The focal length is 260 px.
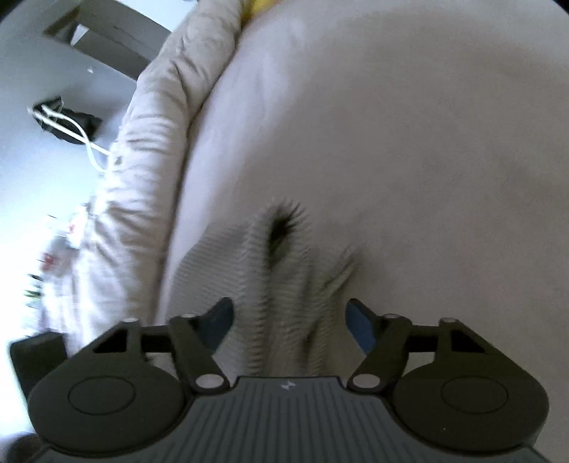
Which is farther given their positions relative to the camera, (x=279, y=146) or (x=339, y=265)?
(x=279, y=146)

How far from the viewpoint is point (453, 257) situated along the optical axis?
141 millimetres

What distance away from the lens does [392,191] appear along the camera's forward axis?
7.16 inches

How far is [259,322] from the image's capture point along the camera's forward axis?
0.449 ft

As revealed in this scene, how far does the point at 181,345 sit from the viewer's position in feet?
0.240

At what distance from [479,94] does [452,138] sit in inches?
2.13

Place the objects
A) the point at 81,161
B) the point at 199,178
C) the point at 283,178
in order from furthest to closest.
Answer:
1. the point at 81,161
2. the point at 199,178
3. the point at 283,178

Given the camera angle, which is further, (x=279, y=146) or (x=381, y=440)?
(x=279, y=146)

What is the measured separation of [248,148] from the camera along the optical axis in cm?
32.5

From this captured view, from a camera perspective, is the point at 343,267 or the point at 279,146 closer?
the point at 343,267

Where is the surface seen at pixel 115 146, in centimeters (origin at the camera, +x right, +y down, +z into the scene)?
(-35.7, -19.9, 43.2)

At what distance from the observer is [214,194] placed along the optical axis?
34.0cm

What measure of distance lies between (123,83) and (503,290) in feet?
10.531

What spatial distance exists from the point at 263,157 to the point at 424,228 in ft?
0.664

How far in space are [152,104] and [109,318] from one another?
0.385 m

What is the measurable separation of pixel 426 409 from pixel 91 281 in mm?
409

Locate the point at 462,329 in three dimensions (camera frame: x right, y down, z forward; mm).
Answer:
(60, 30, 75)

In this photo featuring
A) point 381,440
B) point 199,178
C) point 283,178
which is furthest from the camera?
point 199,178

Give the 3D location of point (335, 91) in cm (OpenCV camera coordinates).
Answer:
(5.0, -16.5, 25.4)

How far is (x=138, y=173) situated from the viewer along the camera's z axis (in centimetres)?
36.7

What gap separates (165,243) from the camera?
0.370 meters

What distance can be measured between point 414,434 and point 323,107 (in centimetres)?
28.7

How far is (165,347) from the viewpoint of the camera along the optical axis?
0.279 feet
